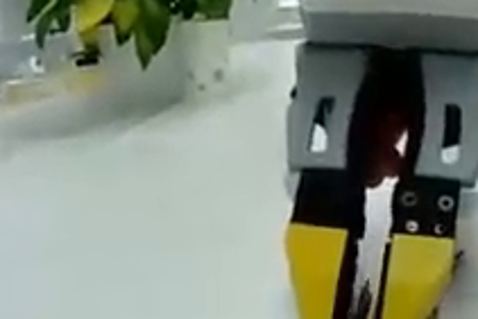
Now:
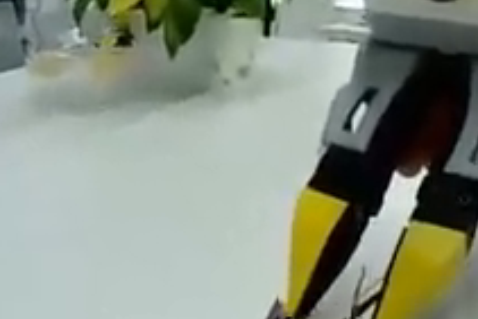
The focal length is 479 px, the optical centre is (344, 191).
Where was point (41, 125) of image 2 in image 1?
[20, 155]
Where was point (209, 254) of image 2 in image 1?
[246, 256]
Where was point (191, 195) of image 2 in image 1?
[205, 201]
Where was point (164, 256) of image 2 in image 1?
[199, 266]
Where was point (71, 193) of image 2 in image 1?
[74, 217]
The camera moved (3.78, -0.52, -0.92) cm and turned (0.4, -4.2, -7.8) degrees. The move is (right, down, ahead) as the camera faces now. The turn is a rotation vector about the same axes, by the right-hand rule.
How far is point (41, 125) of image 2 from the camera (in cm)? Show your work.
Same point in image 1: (20, 155)
Lens distortion: too large to triangulate
Depth ≈ 48.8 cm
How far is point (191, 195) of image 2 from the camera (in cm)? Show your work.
Same point in image 1: (205, 201)
Lens distortion: too large to triangulate
Depth ≈ 32.8 cm
